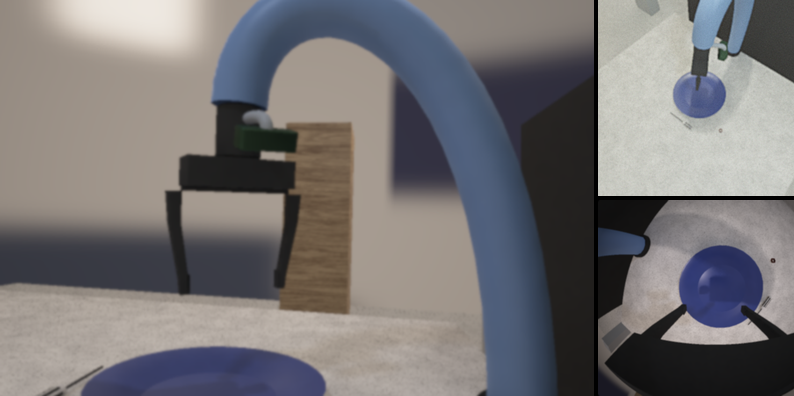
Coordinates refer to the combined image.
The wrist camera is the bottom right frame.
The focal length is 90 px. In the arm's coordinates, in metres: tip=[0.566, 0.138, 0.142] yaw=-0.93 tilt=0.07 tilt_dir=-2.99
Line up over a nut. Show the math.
Nut: pixel (774, 260)
Going straight down, the gripper lands at: (713, 291)
Offset right in the image ≈ 0.207 m
Offset up in the image ≈ 0.122 m
Image right, in the arm's axes = (cos(yaw), sin(yaw)) = (cos(-0.93), sin(-0.93)) = (0.598, -0.802)
Image up, in the arm's axes = (-sin(yaw), cos(yaw)) = (0.802, 0.598)
Move = offset right × image right + offset up × image up = 0.207 × (0.598, -0.802) + 0.122 × (0.802, 0.598) = (0.222, -0.093) m
Goal = tip + move = (0.566, 0.138) + (0.222, -0.093) = (0.788, 0.045) m
Length of the move = √(0.222² + (-0.093)²) = 0.241 m
Already lined up (within 0.02 m)? 0.241 ≥ 0.02, so no
